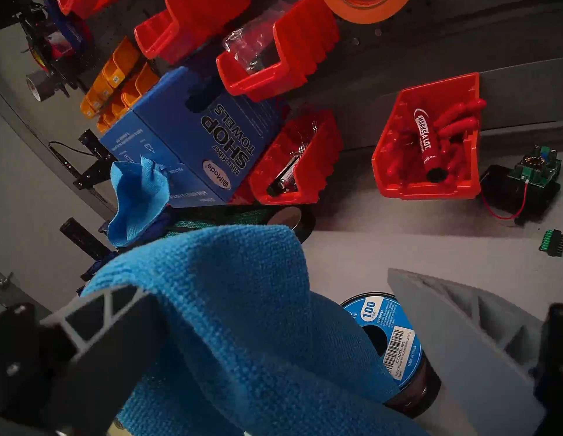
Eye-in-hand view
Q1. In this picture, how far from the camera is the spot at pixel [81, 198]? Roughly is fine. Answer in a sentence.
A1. That's 2191 mm.

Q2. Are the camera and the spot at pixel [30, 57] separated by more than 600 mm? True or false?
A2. True.

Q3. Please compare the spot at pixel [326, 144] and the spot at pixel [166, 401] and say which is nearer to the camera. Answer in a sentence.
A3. The spot at pixel [166, 401] is closest.

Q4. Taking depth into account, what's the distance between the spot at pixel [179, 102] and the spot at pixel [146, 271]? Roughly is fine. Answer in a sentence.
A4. It's about 338 mm.

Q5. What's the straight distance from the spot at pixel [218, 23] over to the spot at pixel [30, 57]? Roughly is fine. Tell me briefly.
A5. Approximately 1549 mm.

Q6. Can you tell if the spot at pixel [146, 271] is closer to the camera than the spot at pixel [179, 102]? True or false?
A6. True.

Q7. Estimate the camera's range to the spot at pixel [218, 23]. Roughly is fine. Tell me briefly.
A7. Around 341 mm.

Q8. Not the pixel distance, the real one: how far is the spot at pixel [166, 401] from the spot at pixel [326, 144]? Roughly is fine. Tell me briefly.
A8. Estimated: 403 mm.

